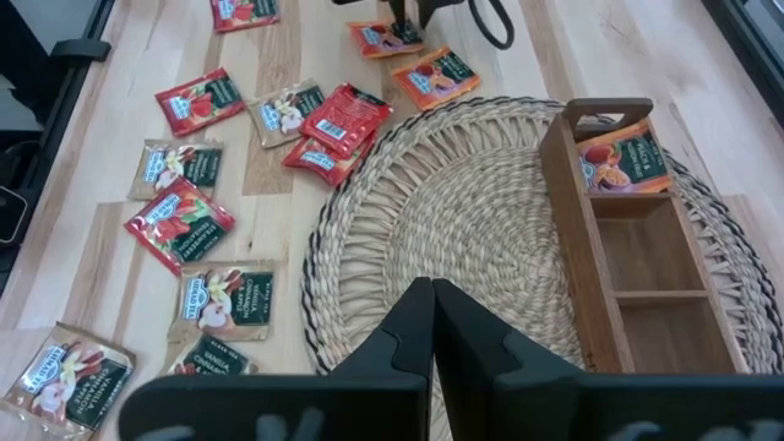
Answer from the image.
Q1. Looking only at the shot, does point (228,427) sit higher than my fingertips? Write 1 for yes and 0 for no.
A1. 0

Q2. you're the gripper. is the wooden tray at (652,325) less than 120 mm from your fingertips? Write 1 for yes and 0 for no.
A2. 0

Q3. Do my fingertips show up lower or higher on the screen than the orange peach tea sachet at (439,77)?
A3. lower

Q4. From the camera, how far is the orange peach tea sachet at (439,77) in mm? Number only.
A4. 424

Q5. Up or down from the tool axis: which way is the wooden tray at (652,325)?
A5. down

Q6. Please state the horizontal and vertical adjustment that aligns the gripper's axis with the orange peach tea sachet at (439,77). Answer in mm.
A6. 37 to the right, 53 up

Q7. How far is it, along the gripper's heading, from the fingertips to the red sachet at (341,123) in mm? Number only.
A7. 298

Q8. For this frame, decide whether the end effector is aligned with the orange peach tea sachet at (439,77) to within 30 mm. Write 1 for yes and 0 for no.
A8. 0

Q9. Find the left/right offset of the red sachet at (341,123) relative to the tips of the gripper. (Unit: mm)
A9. 62 to the left

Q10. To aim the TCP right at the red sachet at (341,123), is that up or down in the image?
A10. up

